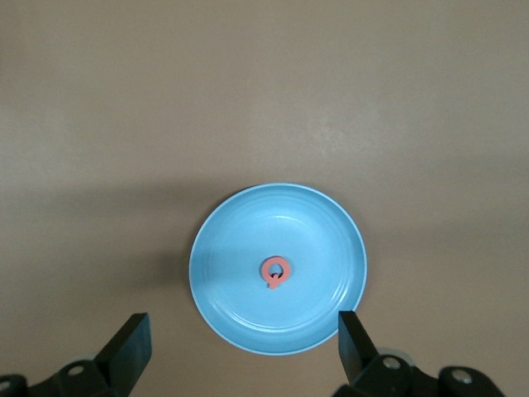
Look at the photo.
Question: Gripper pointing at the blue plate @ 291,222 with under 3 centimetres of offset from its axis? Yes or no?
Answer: no

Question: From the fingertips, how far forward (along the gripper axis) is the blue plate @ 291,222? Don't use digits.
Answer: twenty centimetres

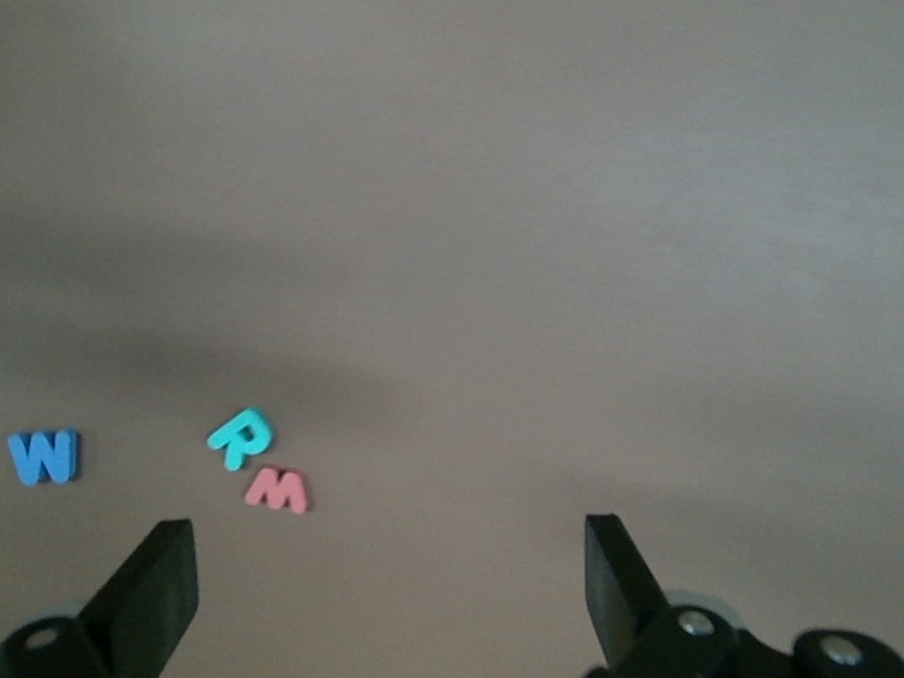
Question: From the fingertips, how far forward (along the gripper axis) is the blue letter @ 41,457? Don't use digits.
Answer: twenty-two centimetres

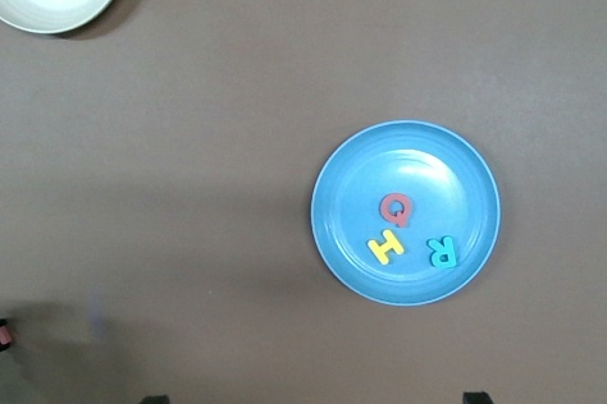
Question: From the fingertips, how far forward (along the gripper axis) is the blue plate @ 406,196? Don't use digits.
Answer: thirty-eight centimetres

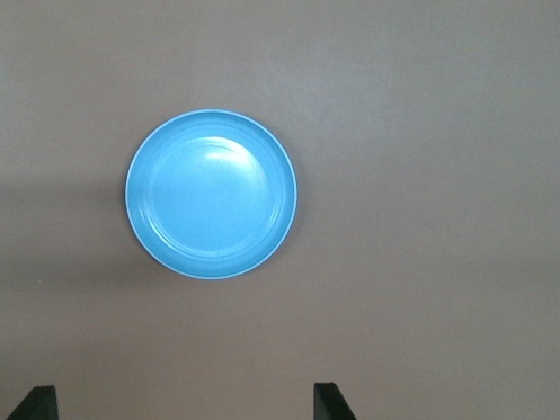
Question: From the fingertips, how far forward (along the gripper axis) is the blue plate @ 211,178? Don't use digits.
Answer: thirty-six centimetres

